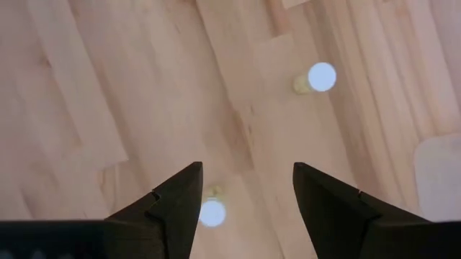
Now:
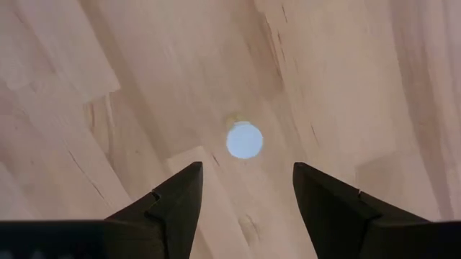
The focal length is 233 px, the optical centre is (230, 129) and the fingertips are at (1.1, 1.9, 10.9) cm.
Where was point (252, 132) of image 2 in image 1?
[218, 207]
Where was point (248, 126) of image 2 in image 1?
[214, 203]
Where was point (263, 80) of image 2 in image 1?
[237, 159]
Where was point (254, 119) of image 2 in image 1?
[229, 190]
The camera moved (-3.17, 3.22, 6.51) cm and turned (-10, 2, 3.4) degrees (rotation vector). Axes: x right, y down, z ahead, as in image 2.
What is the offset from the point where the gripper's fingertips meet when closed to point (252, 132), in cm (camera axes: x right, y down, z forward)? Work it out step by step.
Match in image 1: (218, 207)
Lens distortion: small
With the camera's turn undone = (218, 207) rotated by (10, -2, -3.4) degrees = (214, 165)
Shift in x = 214 − 252 = -38 px
Pixels from centre = 214 − 230 = -16 px
Depth = (focal length × move right − pixels from centre × move ahead) ÷ shift = (233 × (-3.17) − (-16) × 6.51) ÷ (-38) = (-738.61 − (-104.16)) ÷ (-38) = -634.45 ÷ (-38) = 16.7 cm
Right of the camera = (x − centre x) × depth ÷ focal length = (252 − 230) × 16.7 ÷ 233 = 1.6 cm
Down from the camera = (y − centre y) × depth ÷ focal length = (132 − 129) × 16.7 ÷ 233 = 0.2 cm
From the fingertips = (right, down, depth) − fingertips = (1.6, 0.2, 16.7) − (1.1, 1.9, 10.9) = (0.5, -1.7, 5.8) cm
Between the fingers? no
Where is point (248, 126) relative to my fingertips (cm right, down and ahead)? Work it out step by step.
Match in image 1: (214, 203)
Lens distortion: small
With the camera's turn undone = (214, 203) rotated by (10, -2, -3.4) degrees = (210, 161)
Shift in x = 210 − 248 = -38 px
Pixels from centre = 210 − 230 = -20 px
Depth = (focal length × move right − pixels from centre × move ahead) ÷ shift = (233 × (-3.17) − (-20) × 6.51) ÷ (-38) = (-738.61 − (-130.2)) ÷ (-38) = -608.41 ÷ (-38) = 16.0 cm
Right of the camera = (x − centre x) × depth ÷ focal length = (248 − 230) × 16.0 ÷ 233 = 1.2 cm
Down from the camera = (y − centre y) × depth ÷ focal length = (126 − 129) × 16.0 ÷ 233 = -0.2 cm
From the fingertips = (right, down, depth) − fingertips = (1.2, -0.2, 16.0) − (1.1, 1.9, 10.9) = (0.1, -2.1, 5.1) cm
Between the fingers? no
